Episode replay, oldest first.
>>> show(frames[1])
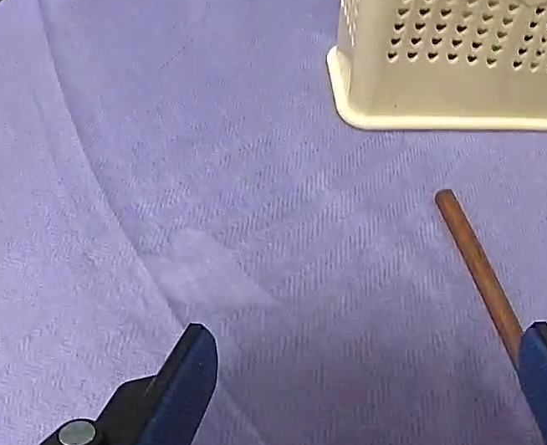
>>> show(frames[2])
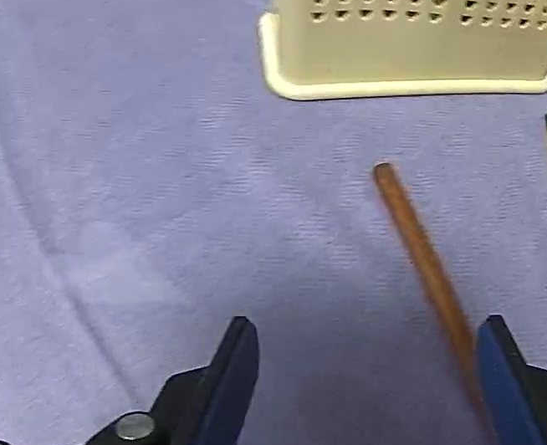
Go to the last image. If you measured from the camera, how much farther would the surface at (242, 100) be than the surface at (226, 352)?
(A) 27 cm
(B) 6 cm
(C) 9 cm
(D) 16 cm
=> C
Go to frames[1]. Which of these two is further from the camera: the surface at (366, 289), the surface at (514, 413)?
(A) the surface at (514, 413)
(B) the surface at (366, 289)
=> B
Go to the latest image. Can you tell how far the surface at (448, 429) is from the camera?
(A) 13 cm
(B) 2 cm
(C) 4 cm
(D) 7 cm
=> A
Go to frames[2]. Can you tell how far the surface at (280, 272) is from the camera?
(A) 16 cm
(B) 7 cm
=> A
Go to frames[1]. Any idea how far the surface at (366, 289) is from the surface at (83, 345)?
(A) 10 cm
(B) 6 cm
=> A
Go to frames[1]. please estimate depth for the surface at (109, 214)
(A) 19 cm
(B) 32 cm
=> A
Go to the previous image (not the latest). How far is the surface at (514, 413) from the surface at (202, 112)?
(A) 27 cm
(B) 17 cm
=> B
